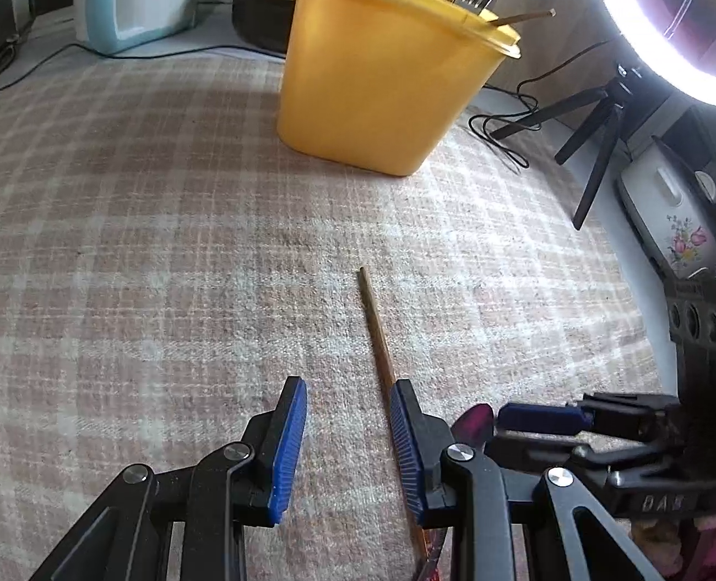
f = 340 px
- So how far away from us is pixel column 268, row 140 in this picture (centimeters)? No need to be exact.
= 25
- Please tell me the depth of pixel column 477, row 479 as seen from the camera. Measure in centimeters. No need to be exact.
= 7
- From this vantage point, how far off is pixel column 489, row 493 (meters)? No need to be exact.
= 0.06
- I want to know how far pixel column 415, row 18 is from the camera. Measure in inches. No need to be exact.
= 5
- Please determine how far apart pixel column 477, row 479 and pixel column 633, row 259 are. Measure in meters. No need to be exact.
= 0.54
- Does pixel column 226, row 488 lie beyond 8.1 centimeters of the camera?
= no
